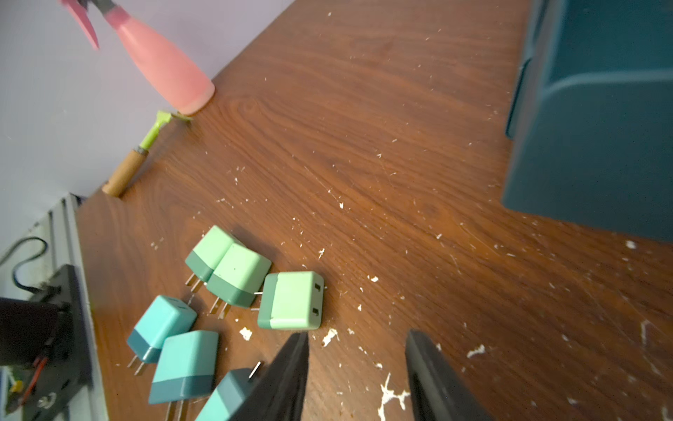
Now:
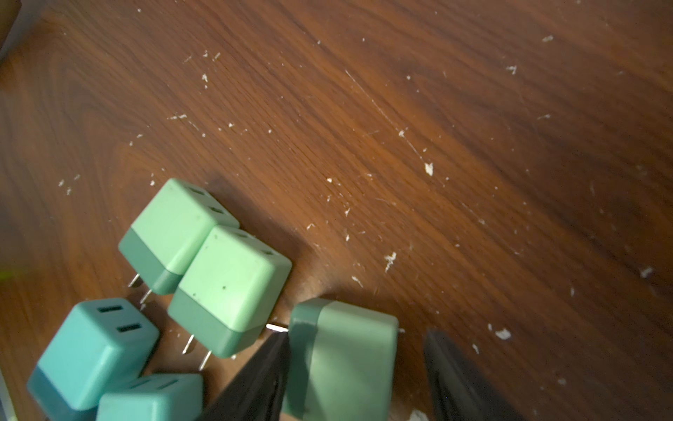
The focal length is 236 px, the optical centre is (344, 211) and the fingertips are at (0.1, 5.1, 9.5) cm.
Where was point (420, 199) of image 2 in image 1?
[337, 220]
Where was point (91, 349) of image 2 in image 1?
[164, 314]
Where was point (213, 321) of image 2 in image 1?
[228, 286]
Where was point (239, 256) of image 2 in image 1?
[243, 253]
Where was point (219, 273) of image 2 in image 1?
[233, 262]
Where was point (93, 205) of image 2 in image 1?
[169, 251]
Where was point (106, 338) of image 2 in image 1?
[172, 307]
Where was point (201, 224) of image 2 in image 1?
[226, 242]
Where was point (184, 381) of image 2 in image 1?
[209, 330]
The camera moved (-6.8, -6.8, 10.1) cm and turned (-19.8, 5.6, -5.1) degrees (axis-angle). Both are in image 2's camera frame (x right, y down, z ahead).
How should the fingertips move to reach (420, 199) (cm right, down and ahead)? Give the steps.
Same point in image 1: (337, 220)
Lens distortion: small
Corrected for the turn = (337, 220) rotated by (19.8, -5.6, 5.1) degrees = (316, 134)
Shift in x = 316 - 420 = -104 px
Pixels from centre = 316 - 344 = -28 px
Depth = (focal length * move right - pixels from centre * move ahead) / shift = (236 * (-6.8) - (-28) * 10.1) / (-104) = (-1604.8 - (-282.8)) / (-104) = -1322 / (-104) = 12.7 cm
Right of the camera = (x - centre x) * depth / focal length = (420 - 344) * 12.7 / 236 = 4.1 cm
Down from the camera = (y - centre y) * depth / focal length = (199 - 211) * 12.7 / 236 = -0.6 cm
Offset = (right, down, depth) - fingertips = (4.1, -0.6, 12.7) - (0.1, 5.1, 9.5) = (4.0, -5.7, 3.2) cm
Between the fingers? no
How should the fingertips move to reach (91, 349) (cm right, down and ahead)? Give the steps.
Same point in image 1: (164, 314)
Lens distortion: small
Corrected for the turn = (164, 314) rotated by (19.8, -5.6, 5.1) degrees = (135, 214)
Shift in y = 214 - 349 = -135 px
Pixels from centre = 214 - 211 = 3 px
Depth = (focal length * move down - pixels from centre * move ahead) / shift = (236 * (-6.8) - 3 * 10.1) / (-135) = (-1604.8 - 30.3) / (-135) = -1635.1 / (-135) = 12.1 cm
Right of the camera: about -13.0 cm
Down from the camera: about 6.6 cm
Offset = (right, down, depth) - fingertips = (-13.0, 6.6, 12.1) - (0.1, 5.1, 9.5) = (-13.1, 1.5, 2.6) cm
Between the fingers? no
